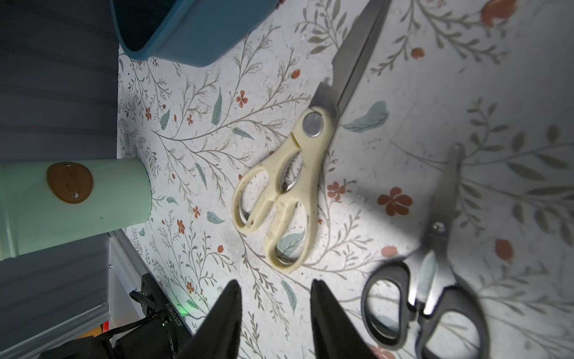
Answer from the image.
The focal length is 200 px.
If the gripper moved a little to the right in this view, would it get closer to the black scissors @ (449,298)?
yes
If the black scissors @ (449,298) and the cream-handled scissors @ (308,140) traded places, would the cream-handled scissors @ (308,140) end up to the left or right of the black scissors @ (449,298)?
right
